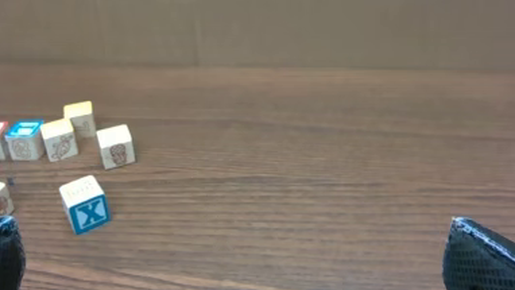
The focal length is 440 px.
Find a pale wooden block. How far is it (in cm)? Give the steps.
Pixel: (113, 138)
Endpoints: (111, 128), (121, 165)
Span in the image = sqrt((121 - 111)**2 + (165 - 128)**2) = 38 px
Real span ~ 3.7 cm
Depth = focal length * real span / span in the image = 440 * 3.7 / 38 = 42.8 cm
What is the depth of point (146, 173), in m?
0.426
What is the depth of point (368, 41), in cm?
60.1
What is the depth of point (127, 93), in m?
0.588
